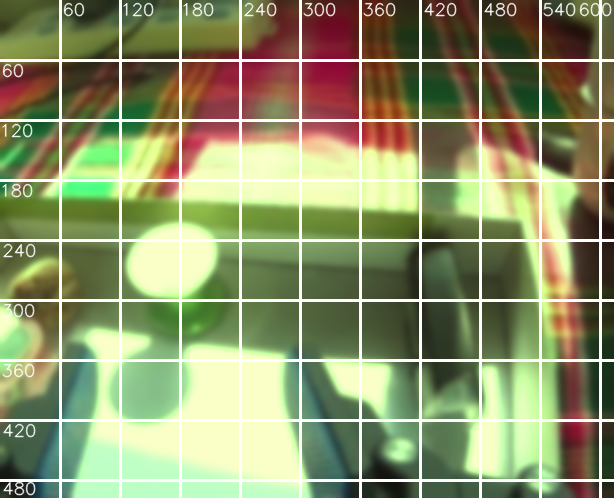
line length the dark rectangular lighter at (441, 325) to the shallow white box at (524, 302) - 0.037 m
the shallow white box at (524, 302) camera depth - 0.171 m
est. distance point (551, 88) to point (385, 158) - 0.154 m
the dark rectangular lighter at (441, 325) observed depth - 0.164 m
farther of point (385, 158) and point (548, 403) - point (385, 158)
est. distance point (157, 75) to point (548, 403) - 0.321 m
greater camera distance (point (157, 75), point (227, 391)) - point (157, 75)
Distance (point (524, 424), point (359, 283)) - 0.089 m
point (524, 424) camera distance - 0.153 m
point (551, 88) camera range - 0.309 m
